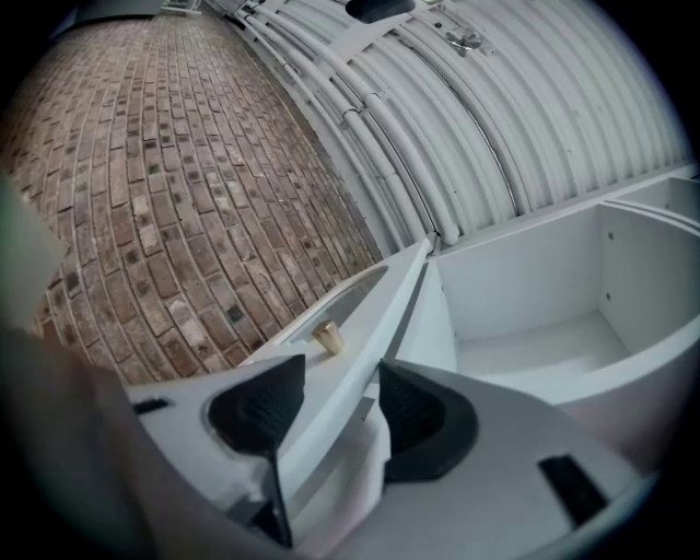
Input: The knob at (x=327, y=339) or point (x=421, y=205): which one is farther away from the camera?
A: point (x=421, y=205)
B: the knob at (x=327, y=339)
Output: A: point (x=421, y=205)
Input: Judging from the image, how far is point (x=322, y=225) from point (x=301, y=226)?
A: 9 inches
B: 3 inches
C: 5 inches
Output: C: 5 inches
Input: Find the depth of point (x=301, y=283).
A: 16 inches
B: 22 inches
Output: B: 22 inches
Input: am i right that point (x=301, y=226) is further from camera than point (x=272, y=251)
A: No
B: Yes
Output: B: Yes
Input: nearer the camera? point (x=257, y=164) or point (x=361, y=382)
A: point (x=361, y=382)
B: point (x=257, y=164)
Output: A: point (x=361, y=382)
Input: How far away from the viewer does point (x=322, y=225) sit?
A: 16 inches
B: 29 inches
Output: B: 29 inches
